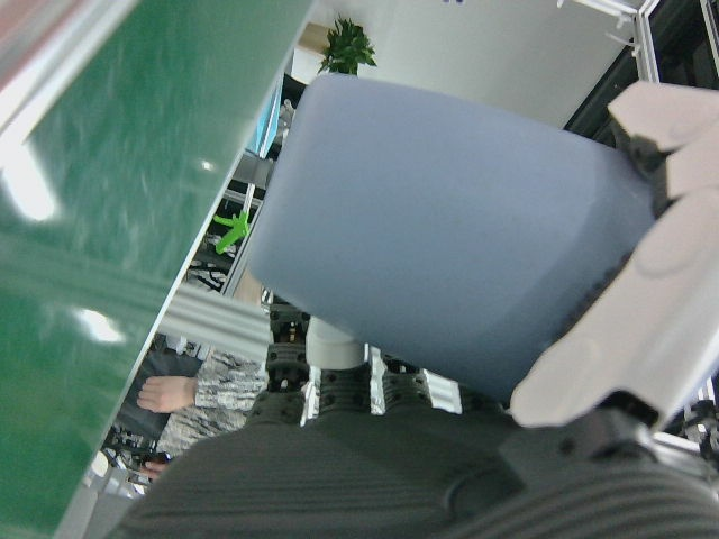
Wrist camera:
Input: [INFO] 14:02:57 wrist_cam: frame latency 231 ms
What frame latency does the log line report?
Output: 231 ms
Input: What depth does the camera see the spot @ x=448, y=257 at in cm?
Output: It's about 9.7cm away.
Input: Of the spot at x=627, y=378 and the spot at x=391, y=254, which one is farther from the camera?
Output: The more distant is the spot at x=391, y=254.
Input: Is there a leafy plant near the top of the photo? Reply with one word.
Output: Yes
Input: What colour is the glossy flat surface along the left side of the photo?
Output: The glossy flat surface on the left is green.
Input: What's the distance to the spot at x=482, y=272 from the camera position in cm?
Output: The camera is 9.6cm from the spot at x=482, y=272.
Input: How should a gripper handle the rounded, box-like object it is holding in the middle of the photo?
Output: Keep a firm, even grip on it and move it slowly so that it doesn't slip or knock into anything nearby.
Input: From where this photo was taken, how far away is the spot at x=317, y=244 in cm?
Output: 10.4cm or so.
